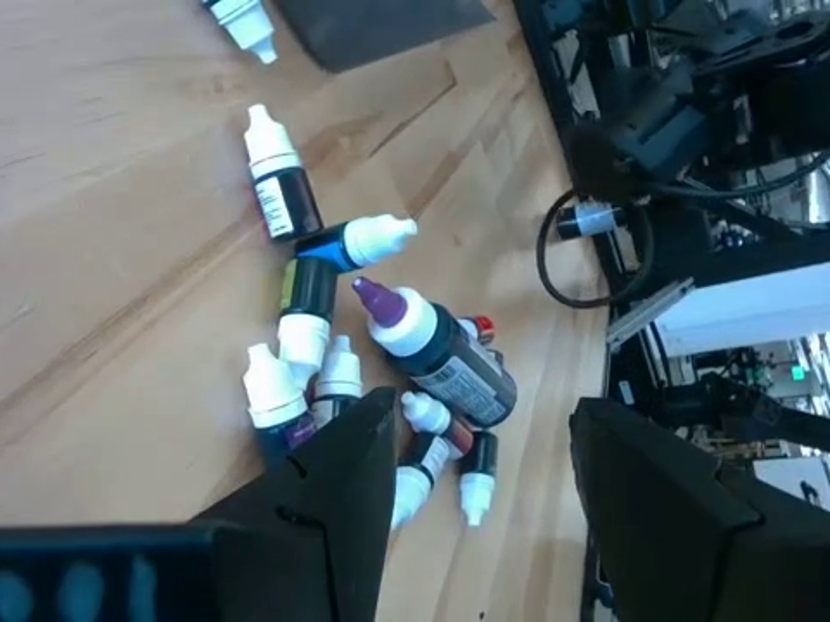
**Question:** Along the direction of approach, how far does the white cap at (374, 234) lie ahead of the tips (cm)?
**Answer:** 7.1 cm or so.

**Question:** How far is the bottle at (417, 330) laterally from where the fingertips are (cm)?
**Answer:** My estimate is 1.8 cm to the left.

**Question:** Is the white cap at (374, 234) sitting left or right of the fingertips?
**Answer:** From what I can see, left.

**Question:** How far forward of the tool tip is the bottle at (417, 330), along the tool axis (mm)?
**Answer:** Roughly 87 mm ahead of the tips.

